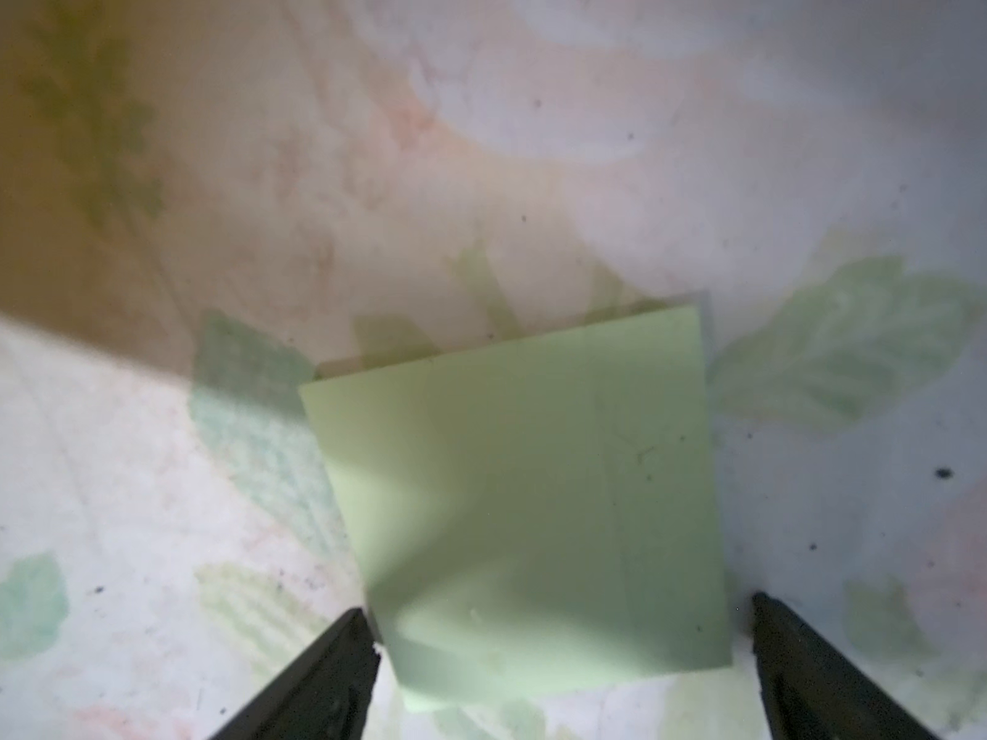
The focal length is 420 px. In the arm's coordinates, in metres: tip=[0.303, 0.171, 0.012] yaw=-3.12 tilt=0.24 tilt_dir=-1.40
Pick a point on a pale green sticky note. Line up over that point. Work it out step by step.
Pale green sticky note: pixel (531, 500)
Going straight down, the gripper lands at: (555, 618)
Gap right in the picture ≈ -0.004 m
Gap up in the picture ≈ 0.028 m
Picture right, in the arm's axes = (cos(yaw), sin(yaw)) = (cos(-3.12), sin(-3.12)) = (-1.000, -0.022)
Picture up, in the arm's axes = (-sin(yaw), cos(yaw)) = (0.022, -1.000)
Move = gap right * picture right + gap up * picture up = -0.004 * (-1.000, -0.022) + 0.028 * (0.022, -1.000) = (0.005, -0.028) m
Target = tip + move = (0.303, 0.171) + (0.005, -0.028) = (0.308, 0.143) m
Distance to move = sqrt(0.005^2 + (-0.028)^2) = 0.028 m
Already lined up (within 0.02 m)? 0.028 >= 0.02, so no
